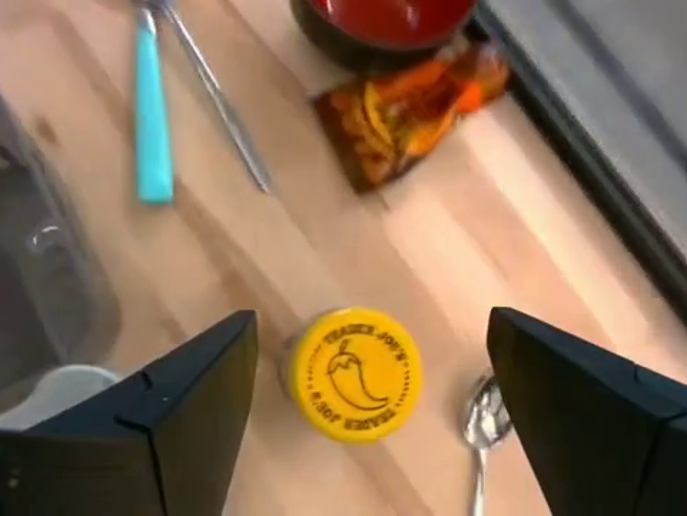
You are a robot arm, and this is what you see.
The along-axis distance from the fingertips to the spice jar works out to 4.5 cm.
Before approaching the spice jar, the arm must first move 0.5 cm left and 4.2 cm down.
